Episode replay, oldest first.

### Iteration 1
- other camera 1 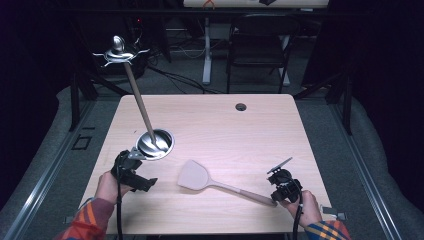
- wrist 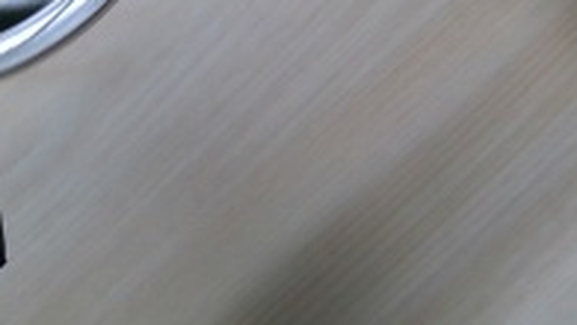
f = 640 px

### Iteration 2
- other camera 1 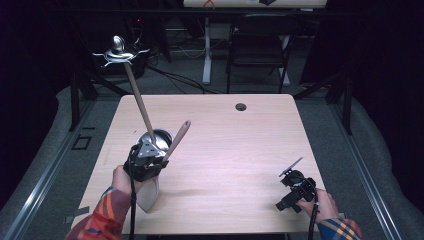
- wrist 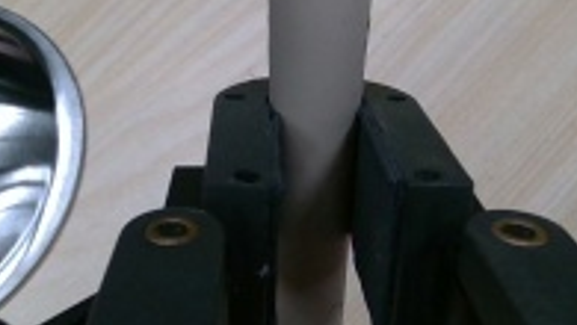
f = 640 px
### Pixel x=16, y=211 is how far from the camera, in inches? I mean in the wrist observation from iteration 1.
6.5 inches.

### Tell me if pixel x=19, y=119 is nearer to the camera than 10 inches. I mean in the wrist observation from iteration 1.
Yes.

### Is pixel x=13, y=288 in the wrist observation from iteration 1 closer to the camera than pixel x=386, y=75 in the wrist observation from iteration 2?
Yes.

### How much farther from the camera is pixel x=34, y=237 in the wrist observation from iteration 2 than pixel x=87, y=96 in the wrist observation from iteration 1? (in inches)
2.1 inches.

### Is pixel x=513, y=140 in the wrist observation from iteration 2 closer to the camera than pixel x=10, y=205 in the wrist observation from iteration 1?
No.

